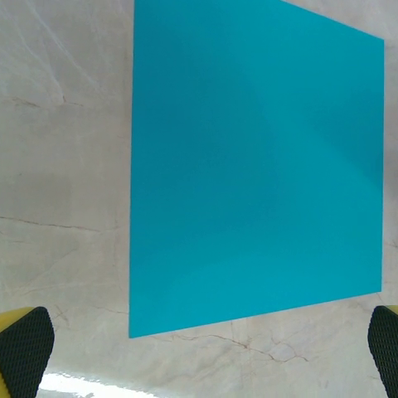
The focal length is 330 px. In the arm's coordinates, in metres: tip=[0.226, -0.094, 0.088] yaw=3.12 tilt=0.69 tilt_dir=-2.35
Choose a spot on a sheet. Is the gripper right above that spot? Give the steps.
Sheet: pixel (256, 167)
Going straight down, the gripper lands at: (133, 277)
Gap right in the image ≈ 0.072 m
Gap up in the image ≈ 0.058 m
Image right, in the arm's axes = (cos(yaw), sin(yaw)) = (cos(3.12), sin(3.12)) = (-1.000, 0.022)
Image up, in the arm's axes = (-sin(yaw), cos(yaw)) = (-0.022, -1.000)
Move = gap right × image right + gap up × image up = 0.072 × (-1.000, 0.022) + 0.058 × (-0.022, -1.000) = (-0.073, -0.056) m
New position = tip + move = (0.226, -0.094) + (-0.073, -0.056) = (0.153, -0.150) m
Length of the move = √((-0.073)² + (-0.056)²) = 0.092 m
Lined up (within 0.02 m)? 0.092 ≥ 0.02, so no
